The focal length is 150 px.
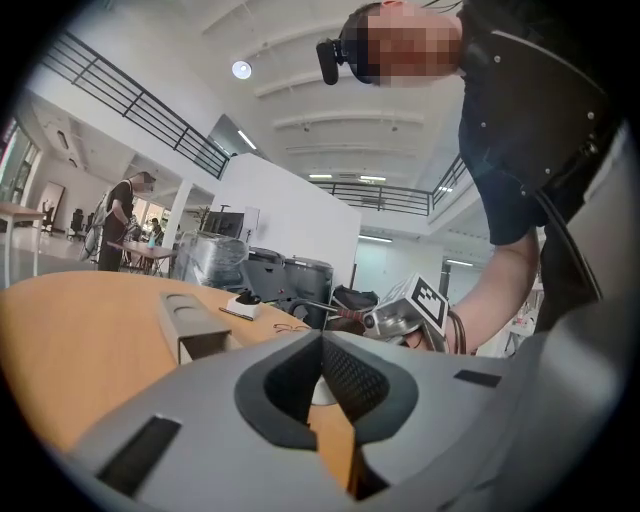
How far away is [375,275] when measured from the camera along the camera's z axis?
19.376 ft

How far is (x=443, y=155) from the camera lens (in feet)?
14.05

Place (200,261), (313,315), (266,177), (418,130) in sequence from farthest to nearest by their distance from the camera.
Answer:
1. (418,130)
2. (266,177)
3. (313,315)
4. (200,261)

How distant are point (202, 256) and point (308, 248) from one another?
7.007ft

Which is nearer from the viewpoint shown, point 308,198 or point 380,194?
point 308,198

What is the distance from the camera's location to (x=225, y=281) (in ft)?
4.86

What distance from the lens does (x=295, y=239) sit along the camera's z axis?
11.031 feet

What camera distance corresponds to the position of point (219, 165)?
4.59 m

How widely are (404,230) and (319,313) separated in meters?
3.99

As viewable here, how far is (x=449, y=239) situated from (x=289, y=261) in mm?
5309

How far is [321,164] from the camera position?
823.9cm

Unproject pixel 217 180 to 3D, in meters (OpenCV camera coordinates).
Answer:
(-3.656, -2.552, 4.479)

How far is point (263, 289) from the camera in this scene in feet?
3.84

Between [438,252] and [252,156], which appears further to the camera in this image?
[438,252]

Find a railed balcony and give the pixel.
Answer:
[131,105]

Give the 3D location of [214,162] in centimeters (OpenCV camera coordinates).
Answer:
(-377.2, -320.3, 427.3)

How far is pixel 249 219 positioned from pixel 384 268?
17.131 feet

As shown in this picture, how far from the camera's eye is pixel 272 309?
85.7cm
